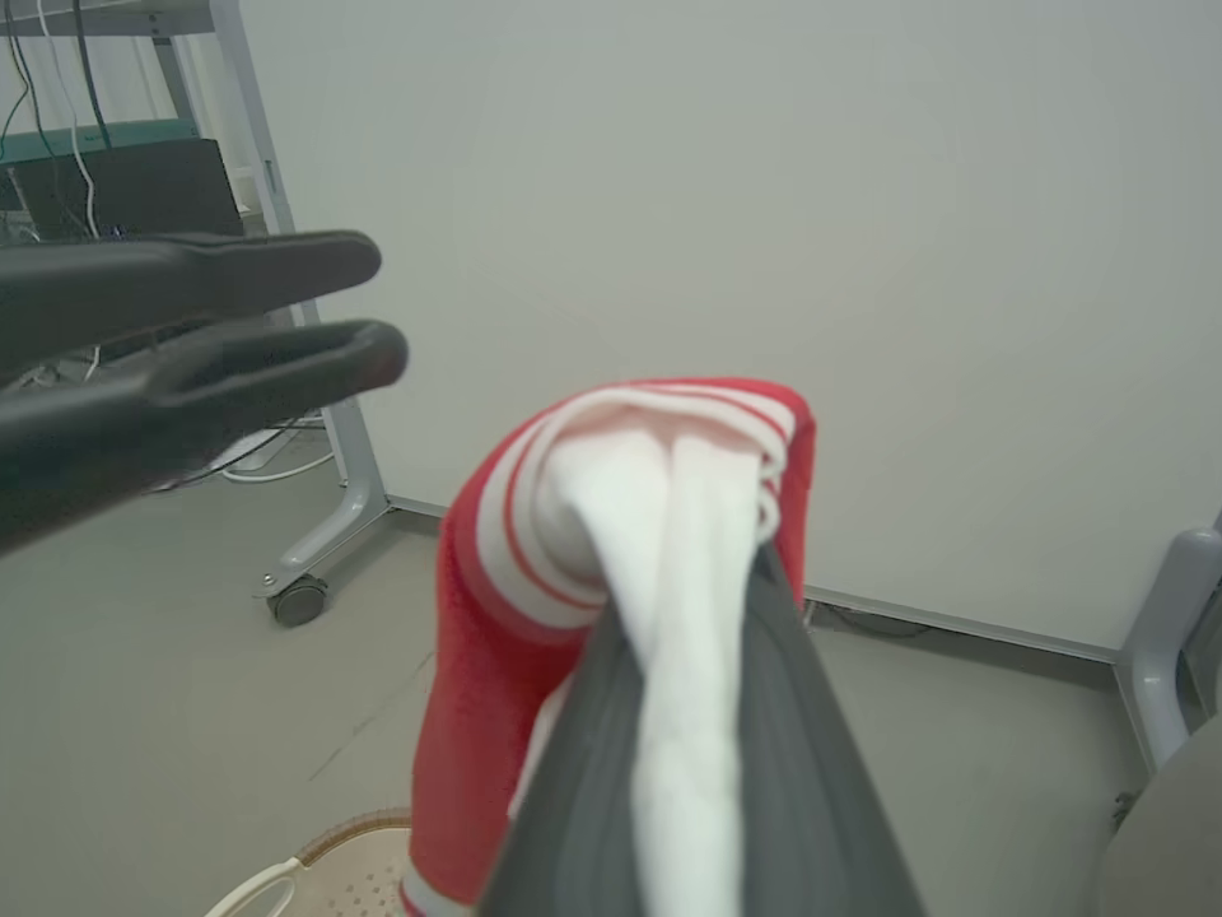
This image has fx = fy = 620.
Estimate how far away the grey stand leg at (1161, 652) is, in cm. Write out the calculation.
Physical size ≈ 20.6 cm
Edges: (1141, 748), (1187, 531)
Size in the image = √((1187 − 1141)² + (748 − 531)²) = 222 px
Distance = focal length × physical size / size in the image = 620 × 20.6 / 222 = 57.5 cm
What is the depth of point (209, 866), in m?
0.520
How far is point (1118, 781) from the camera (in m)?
0.591
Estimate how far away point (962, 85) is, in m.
0.441
